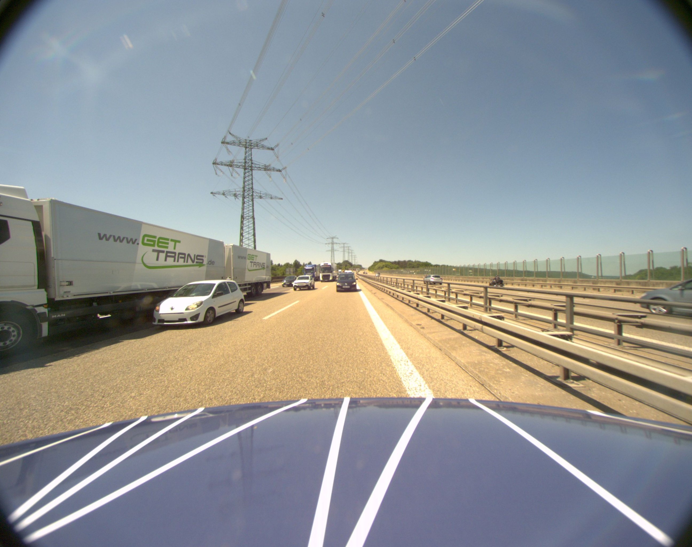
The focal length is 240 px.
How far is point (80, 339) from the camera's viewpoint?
7.26 metres

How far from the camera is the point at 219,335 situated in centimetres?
714

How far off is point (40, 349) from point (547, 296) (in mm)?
26208

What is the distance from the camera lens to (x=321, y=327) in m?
7.69

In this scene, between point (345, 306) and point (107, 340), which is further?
point (345, 306)

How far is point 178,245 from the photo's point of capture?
1034cm

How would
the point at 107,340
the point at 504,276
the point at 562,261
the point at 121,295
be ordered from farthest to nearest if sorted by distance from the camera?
the point at 504,276, the point at 562,261, the point at 121,295, the point at 107,340

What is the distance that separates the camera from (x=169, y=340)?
6.69m

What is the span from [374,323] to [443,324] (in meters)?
2.18

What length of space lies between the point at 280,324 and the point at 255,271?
11.4 m

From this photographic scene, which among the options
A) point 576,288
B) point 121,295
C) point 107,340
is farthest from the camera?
point 576,288

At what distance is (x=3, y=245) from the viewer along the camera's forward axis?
5139 millimetres

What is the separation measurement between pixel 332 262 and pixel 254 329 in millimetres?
41675

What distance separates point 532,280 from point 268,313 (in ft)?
116

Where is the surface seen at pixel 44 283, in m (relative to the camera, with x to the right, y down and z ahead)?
(-7.24, 0.17, 5.81)

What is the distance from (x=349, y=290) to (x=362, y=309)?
11.5m

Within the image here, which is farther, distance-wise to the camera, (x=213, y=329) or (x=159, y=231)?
(x=159, y=231)

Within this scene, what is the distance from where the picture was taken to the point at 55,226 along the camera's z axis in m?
6.09

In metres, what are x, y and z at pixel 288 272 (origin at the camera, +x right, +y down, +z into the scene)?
(-16.53, -1.15, 68.55)

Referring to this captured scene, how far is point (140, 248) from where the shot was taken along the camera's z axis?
8390 mm

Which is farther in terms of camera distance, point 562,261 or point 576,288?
point 562,261

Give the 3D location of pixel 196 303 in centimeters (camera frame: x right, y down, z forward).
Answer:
(-485, 87, 782)

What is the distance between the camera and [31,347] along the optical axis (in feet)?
18.5
